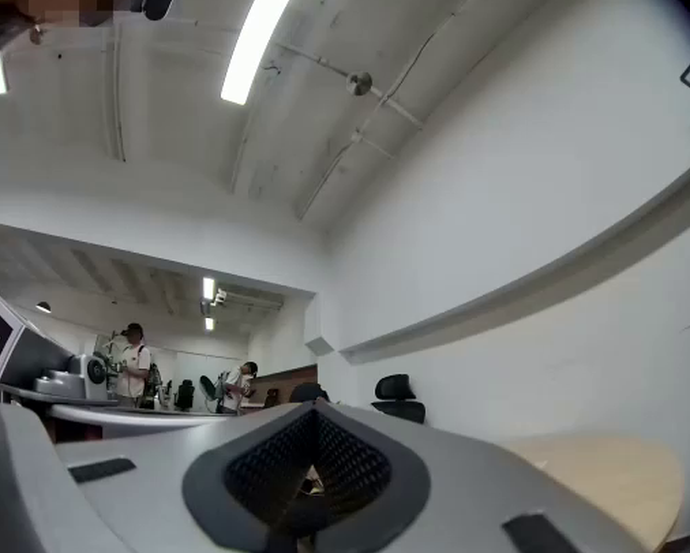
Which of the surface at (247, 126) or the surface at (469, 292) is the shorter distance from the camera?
The surface at (469, 292)

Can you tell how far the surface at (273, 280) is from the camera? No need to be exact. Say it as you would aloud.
One hundred ninety-five centimetres

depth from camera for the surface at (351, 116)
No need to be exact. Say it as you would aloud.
One hundred seventy-one centimetres

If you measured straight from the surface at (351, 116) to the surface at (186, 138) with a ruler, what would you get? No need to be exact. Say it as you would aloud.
One hundred seventy-four centimetres

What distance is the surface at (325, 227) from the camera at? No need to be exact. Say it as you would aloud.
Two hundred seventy-three centimetres

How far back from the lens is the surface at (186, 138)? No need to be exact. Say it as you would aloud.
One hundred fifty-eight centimetres

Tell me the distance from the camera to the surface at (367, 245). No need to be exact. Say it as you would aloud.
One hundred ninety-four centimetres

